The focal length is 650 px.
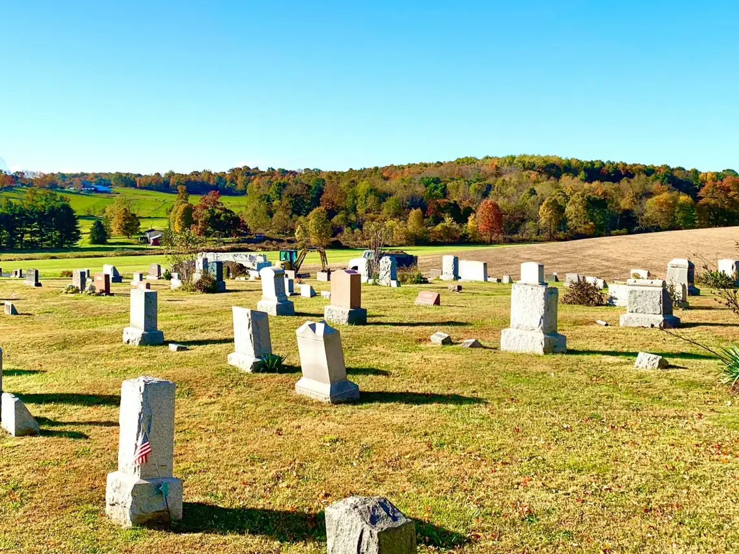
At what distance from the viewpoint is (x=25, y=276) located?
38194mm

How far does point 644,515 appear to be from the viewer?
692cm

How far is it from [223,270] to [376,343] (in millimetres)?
20670

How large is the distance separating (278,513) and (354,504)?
10.2 feet

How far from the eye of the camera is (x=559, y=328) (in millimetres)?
17872

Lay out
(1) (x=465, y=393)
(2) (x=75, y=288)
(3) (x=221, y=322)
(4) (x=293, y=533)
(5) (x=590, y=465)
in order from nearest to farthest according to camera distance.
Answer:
(4) (x=293, y=533) → (5) (x=590, y=465) → (1) (x=465, y=393) → (3) (x=221, y=322) → (2) (x=75, y=288)

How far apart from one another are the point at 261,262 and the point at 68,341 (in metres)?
24.6

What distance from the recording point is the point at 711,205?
254 ft

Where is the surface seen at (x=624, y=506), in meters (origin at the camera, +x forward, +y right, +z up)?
(7.14, 2.55, -2.29)

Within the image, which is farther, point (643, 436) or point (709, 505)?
point (643, 436)

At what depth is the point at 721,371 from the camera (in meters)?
12.3

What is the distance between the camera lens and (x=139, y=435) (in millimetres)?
7057

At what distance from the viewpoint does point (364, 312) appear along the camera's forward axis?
62.1ft

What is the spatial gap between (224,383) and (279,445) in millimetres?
3677

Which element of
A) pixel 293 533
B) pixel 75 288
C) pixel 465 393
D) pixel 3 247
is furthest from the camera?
pixel 3 247

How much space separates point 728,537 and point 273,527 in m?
4.21

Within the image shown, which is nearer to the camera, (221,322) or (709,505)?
(709,505)

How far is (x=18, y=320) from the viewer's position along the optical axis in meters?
20.8

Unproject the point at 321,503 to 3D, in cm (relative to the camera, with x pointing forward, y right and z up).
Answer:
(734, -54, -242)

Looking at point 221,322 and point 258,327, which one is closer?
point 258,327

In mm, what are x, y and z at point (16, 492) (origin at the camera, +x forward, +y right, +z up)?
(7635, -4117, -2490)

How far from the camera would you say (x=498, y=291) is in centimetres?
2861

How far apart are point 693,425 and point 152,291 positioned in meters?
12.0
